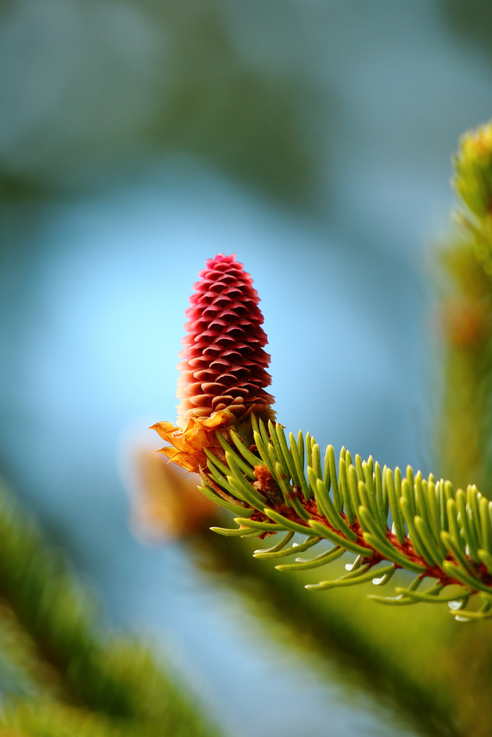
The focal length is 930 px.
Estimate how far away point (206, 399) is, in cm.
23.0
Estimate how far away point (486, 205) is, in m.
0.277
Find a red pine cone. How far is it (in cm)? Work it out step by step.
Position in the image: (223, 347)
Edges: (222, 408), (225, 256)
Apparent size = √((225 − 222)² + (408 − 256)²) = 152 px
Real size ≈ 3.8 cm
Distance from the camera = focal length × real size ÷ apparent size = 930 × 3.8 ÷ 152 = 23.2 cm
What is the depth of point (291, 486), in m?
0.225
